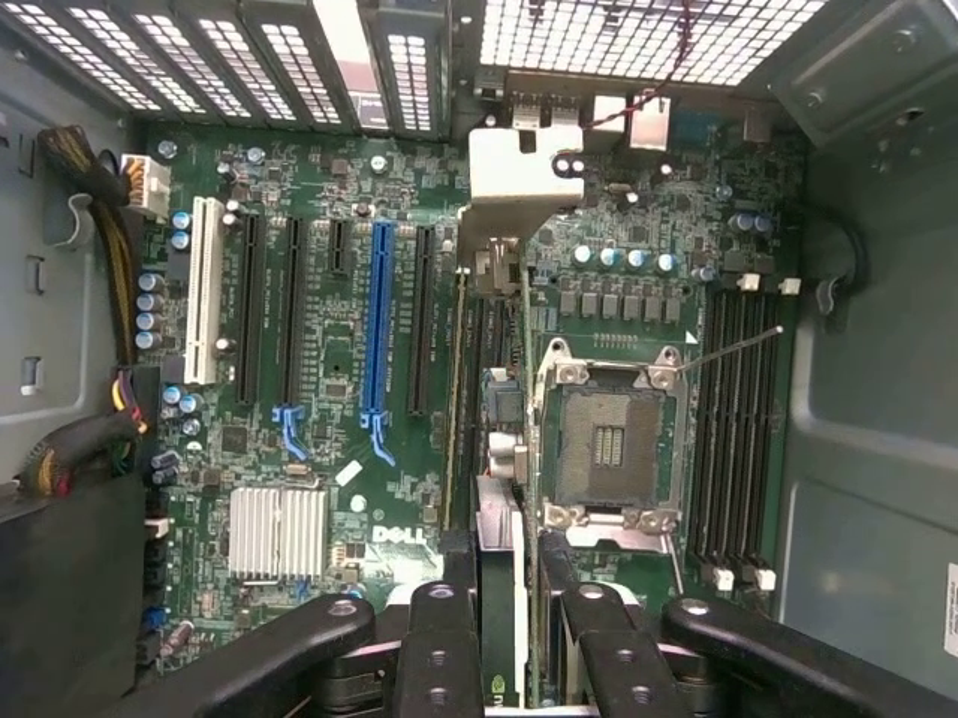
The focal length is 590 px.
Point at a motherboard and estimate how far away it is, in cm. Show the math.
Position in the image: (348, 388)
Edge pixels: (163, 397), (786, 381)
Apparent size = √((786 - 163)² + (397 - 381)²) = 623 px
Actual size ≈ 30.3 cm
Depth = focal length × actual size / apparent size = 590 × 30.3 / 623 = 28.7 cm
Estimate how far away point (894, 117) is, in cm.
21.0
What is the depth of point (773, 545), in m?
0.30
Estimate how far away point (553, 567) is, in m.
0.12
